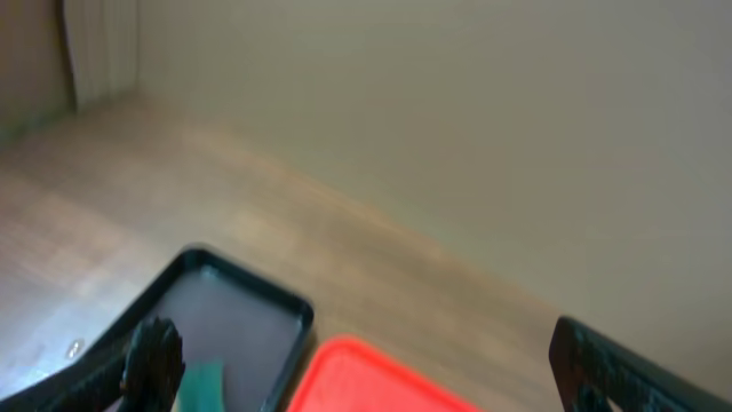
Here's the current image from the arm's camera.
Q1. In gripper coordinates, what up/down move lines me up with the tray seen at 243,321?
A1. The gripper should go 26.1 centimetres down.

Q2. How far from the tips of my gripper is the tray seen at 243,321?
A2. Distance is 41.5 centimetres.

